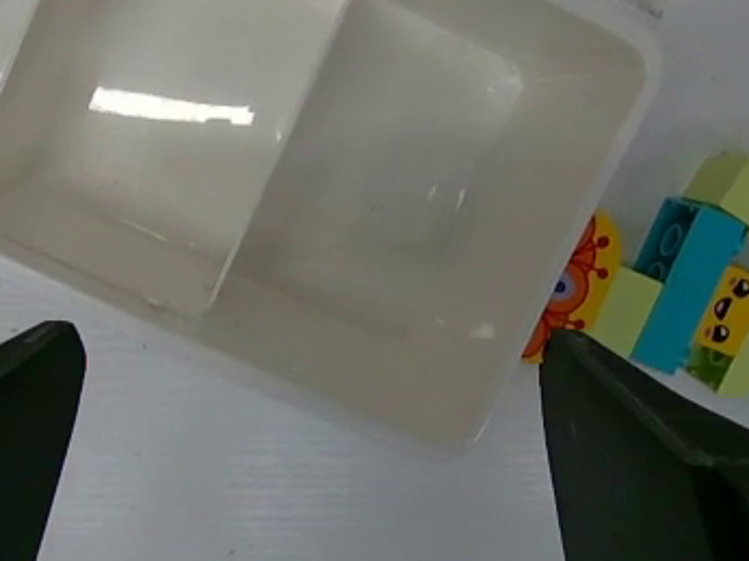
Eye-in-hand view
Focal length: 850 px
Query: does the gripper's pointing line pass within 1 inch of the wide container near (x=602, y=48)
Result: no
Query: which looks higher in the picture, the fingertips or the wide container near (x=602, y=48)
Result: the wide container near (x=602, y=48)
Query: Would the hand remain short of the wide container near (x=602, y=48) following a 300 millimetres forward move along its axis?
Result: no
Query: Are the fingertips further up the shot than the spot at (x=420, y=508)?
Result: yes
